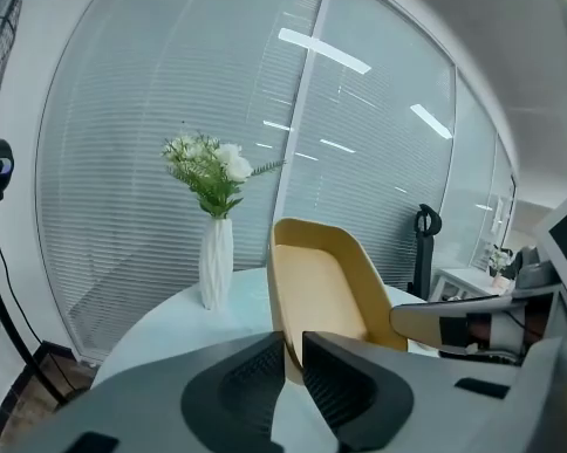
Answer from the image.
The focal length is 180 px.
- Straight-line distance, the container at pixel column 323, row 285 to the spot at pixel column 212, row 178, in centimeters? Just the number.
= 23.4
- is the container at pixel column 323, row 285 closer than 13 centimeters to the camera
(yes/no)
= No
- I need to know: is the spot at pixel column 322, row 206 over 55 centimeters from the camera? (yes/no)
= Yes
